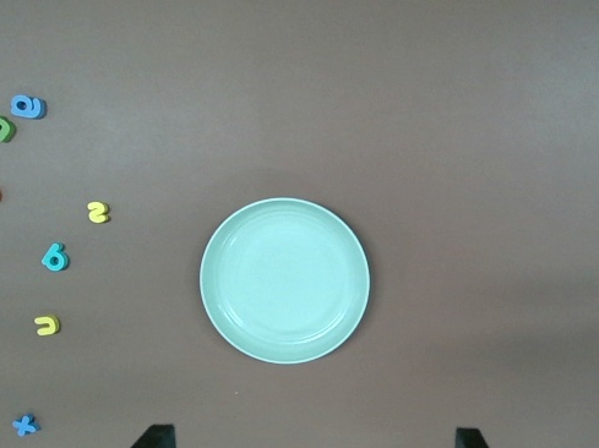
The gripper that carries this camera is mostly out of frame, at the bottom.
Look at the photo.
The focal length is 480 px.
Your fingertips get to the blue plate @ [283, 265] if you move the hand 6.6 centimeters left, 1.4 centimeters up and 41.1 centimeters forward.
